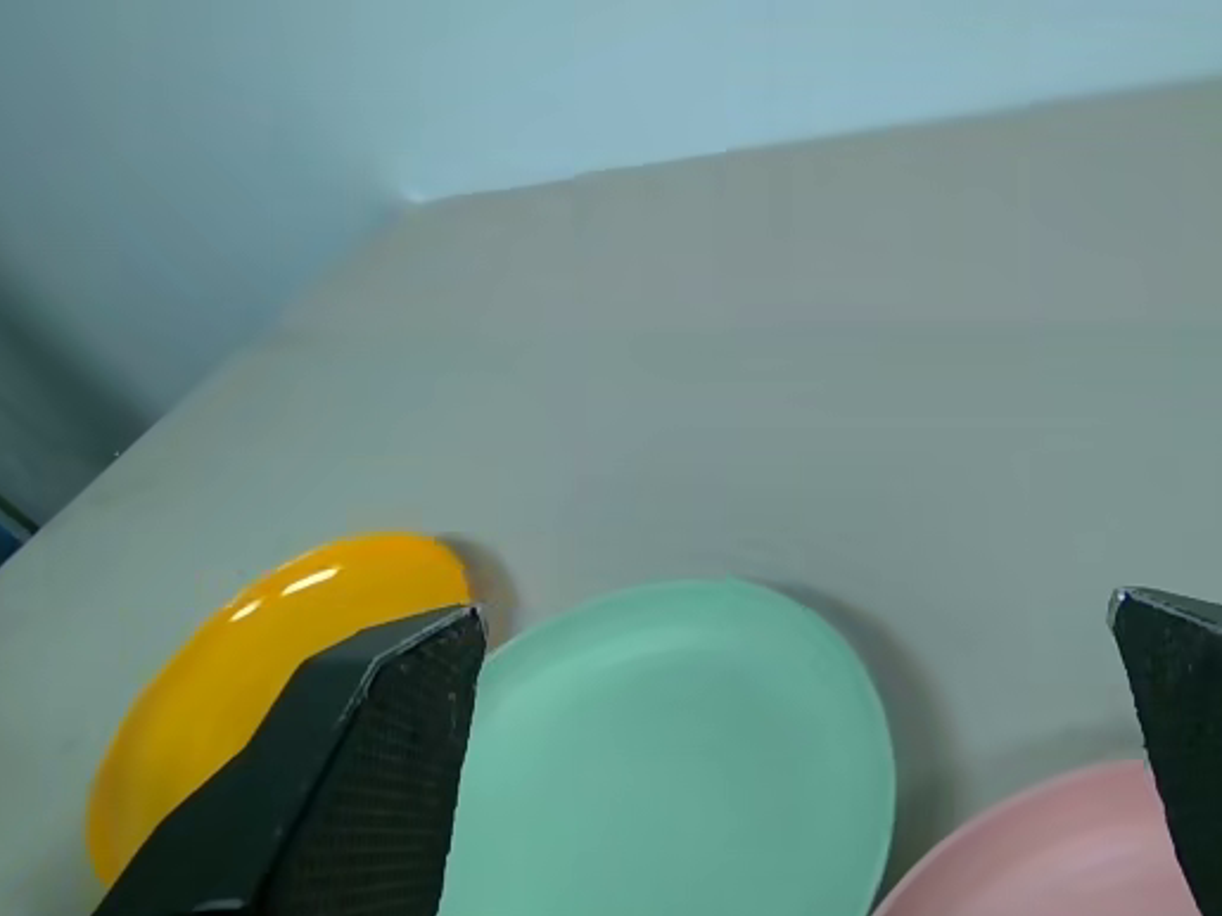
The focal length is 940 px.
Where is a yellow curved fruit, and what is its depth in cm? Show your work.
Location: (207, 701)
Endpoints: (88, 806), (427, 539)
Size in the image = sqrt((427 - 88)**2 + (806 - 539)**2) = 432 px
Real size ~ 18.9 cm
Distance from the camera = focal length * real size / size in the image = 940 * 18.9 / 432 = 41.1 cm
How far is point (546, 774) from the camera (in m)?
0.340
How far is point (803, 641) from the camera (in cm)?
32.4
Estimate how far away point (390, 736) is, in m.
0.075
